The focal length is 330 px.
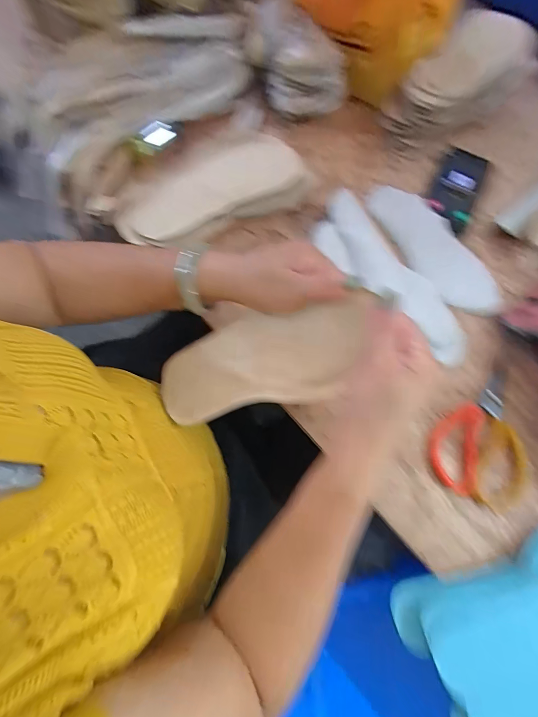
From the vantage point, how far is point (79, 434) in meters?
0.233

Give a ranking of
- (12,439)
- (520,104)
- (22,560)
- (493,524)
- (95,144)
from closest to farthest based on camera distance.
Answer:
(22,560) → (12,439) → (493,524) → (95,144) → (520,104)

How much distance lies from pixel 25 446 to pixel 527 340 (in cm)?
52.3

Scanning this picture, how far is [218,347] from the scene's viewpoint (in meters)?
0.331

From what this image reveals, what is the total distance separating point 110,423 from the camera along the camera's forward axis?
0.881 feet

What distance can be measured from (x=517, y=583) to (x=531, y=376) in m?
0.238

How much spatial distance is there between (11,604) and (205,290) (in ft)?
0.832

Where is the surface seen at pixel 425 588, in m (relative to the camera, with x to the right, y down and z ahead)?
(0.155, 0.227, 0.323)

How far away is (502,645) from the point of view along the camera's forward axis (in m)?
0.276

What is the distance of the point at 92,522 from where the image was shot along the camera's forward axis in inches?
7.64

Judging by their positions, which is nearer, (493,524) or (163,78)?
(493,524)

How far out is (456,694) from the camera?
0.270m

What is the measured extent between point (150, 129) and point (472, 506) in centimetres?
64.1

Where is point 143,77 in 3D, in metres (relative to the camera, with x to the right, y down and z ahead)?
(-0.183, -0.408, 0.476)

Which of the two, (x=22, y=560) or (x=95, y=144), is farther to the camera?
(x=95, y=144)

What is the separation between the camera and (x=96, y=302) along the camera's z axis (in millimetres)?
351

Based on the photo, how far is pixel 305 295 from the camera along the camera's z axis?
0.917 feet

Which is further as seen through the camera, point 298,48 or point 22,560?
point 298,48

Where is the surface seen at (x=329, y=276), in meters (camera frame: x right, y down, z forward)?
(0.049, -0.067, 0.268)

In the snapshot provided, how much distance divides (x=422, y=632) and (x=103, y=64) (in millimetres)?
825

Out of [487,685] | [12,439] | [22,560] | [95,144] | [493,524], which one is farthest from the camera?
[95,144]

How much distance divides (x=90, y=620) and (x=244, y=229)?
1.409 feet

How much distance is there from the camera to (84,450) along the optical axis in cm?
22.8
